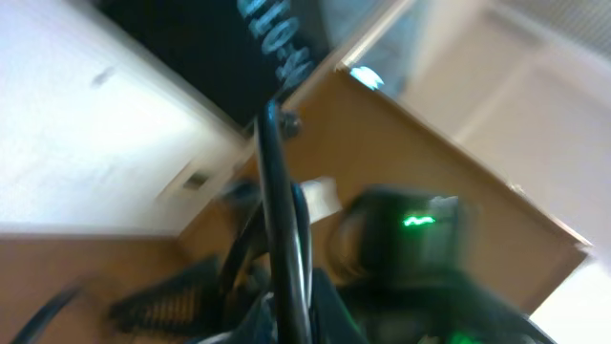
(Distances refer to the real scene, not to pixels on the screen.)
Going straight from the spot at [539, 15] to the spot at [344, 116] covers 1418 millimeters.
Going straight from the spot at [483, 216] to the spot at [452, 174] covers 130 millimeters.
Going straight from the spot at [30, 317] to the spot at [589, 301] covers 1990 millimeters.
In this photo, of the spot at [344, 116] and the spot at [589, 301], the more distant one is the spot at [589, 301].
In camera coordinates, the spot at [452, 174] has a depth of 836 millimeters.
Of the spot at [382, 272] and the spot at [539, 15], nearest the camera position is the spot at [382, 272].
